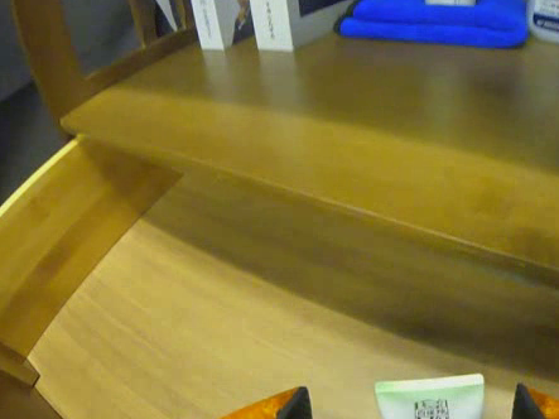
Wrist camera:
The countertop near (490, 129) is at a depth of 16.3 centimeters.
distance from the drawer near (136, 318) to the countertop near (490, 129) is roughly 25.8 centimeters
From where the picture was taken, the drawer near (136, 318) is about 27.3 centimeters away.
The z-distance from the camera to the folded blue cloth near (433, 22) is 25.0 centimeters.
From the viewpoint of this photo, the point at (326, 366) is 21.3 centimeters away.
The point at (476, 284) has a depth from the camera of 22.2 centimeters.
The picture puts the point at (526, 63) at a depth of 21.3 centimeters.
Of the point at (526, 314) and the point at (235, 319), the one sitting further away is the point at (235, 319).
